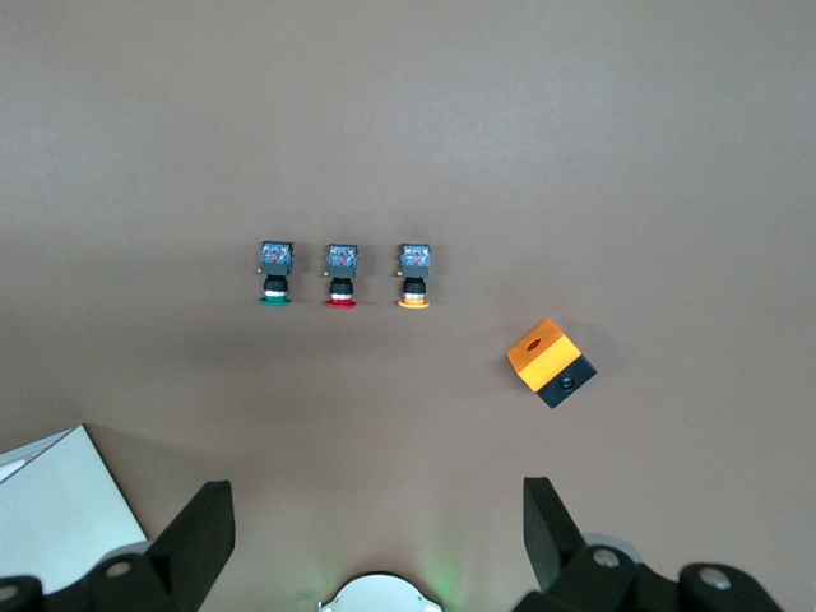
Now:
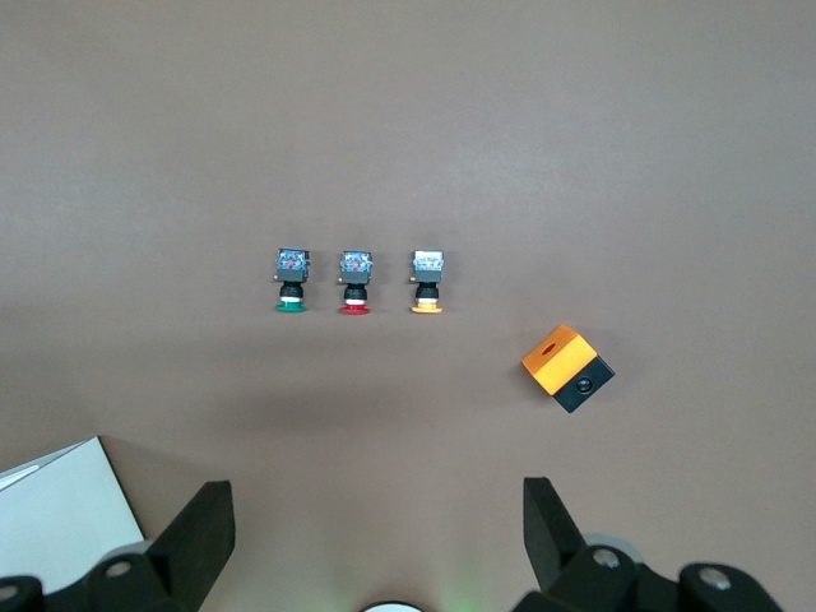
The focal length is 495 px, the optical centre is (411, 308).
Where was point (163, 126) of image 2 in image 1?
[133, 107]
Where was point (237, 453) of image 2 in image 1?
[225, 440]
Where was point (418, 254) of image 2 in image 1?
[406, 249]
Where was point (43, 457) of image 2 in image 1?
[29, 445]
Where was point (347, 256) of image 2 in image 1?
[332, 250]
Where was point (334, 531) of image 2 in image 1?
[322, 511]
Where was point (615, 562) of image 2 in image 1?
on the gripper
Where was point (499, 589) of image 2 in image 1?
[478, 561]
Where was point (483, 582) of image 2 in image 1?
[464, 555]
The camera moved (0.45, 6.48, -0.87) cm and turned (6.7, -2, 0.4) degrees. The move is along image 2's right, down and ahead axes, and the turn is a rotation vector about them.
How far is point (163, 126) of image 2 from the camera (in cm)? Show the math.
Same point in image 1: (133, 107)
Lens distortion: small
With the camera's turn undone = (133, 107) rotated by (-6.7, 2, -0.4) degrees = (164, 176)
Parallax in y = 176 - 126 = 50 px
Pixels from centre = 176 - 308 = -132 px
Depth = (focal length * move down - pixels from centre * move ahead) / parallax = (495 * 6.48 - (-132) * (-0.87)) / 50 = (3207.6 - 114.84) / 50 = 3092.76 / 50 = 61.9 cm
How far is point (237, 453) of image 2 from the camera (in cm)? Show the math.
Same point in image 1: (225, 440)
Lens distortion: small
With the camera's turn undone = (225, 440) rotated by (-6.7, 2, -0.4) degrees = (239, 503)
Parallax in y = 503 - 453 = 50 px
Pixels from centre = 503 - 308 = 195 px
Depth = (focal length * move down - pixels from centre * move ahead) / parallax = (495 * 6.48 - 195 * (-0.87)) / 50 = (3207.6 - (-169.65)) / 50 = 3377.25 / 50 = 67.5 cm
